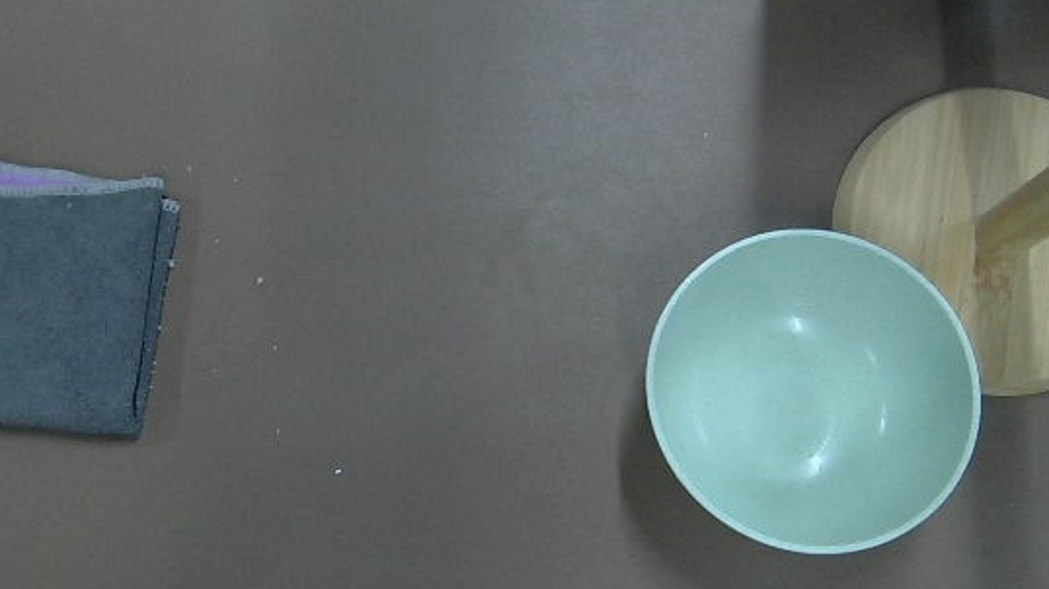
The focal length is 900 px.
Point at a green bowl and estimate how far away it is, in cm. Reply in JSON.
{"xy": [814, 381], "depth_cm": 41.1}
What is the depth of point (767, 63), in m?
0.456
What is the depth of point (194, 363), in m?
0.433
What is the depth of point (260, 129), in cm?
45.6
